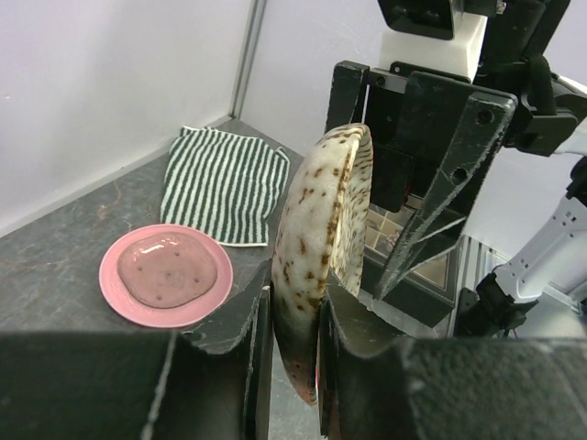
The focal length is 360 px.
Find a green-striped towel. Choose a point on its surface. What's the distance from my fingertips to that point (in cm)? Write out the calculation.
Where the fingertips would meet: pixel (294, 266), depth ≈ 14.9 cm
Green-striped towel: pixel (225, 178), depth ≈ 77.2 cm
Forward = object depth - fingertip depth = 77.2 - 14.9 = 62.3 cm
Right of the fingertips ≈ -15.6 cm
Down from the fingertips ≈ -11.1 cm
Total distance = √(forward² + right² + down²) = √(62.3² + (-15.6)² + (-11.1)²) = 65.2 cm
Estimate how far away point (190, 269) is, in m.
0.588
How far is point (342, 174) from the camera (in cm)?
10.2
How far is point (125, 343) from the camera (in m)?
0.034
